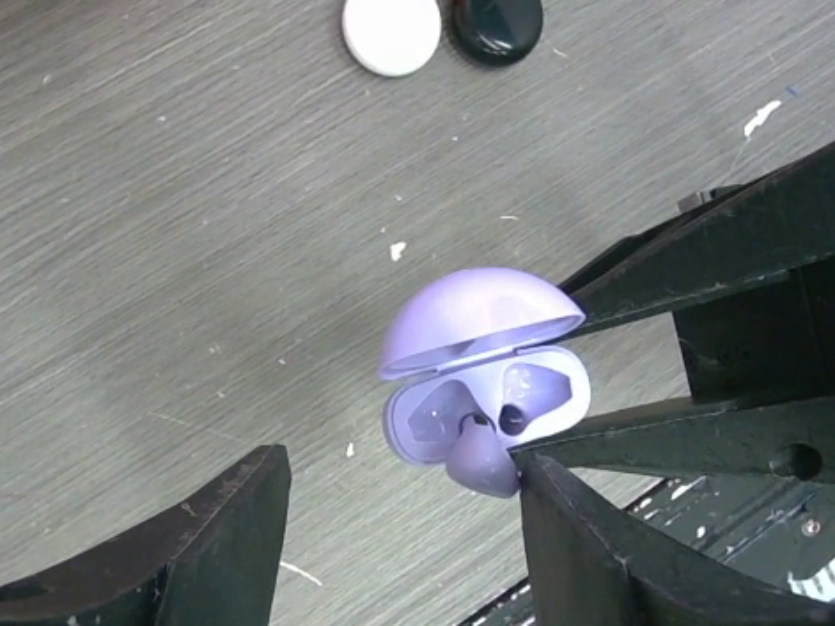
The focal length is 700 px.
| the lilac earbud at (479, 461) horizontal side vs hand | right |
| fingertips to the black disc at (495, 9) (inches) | 11.5 |
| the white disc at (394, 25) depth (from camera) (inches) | 13.4 |
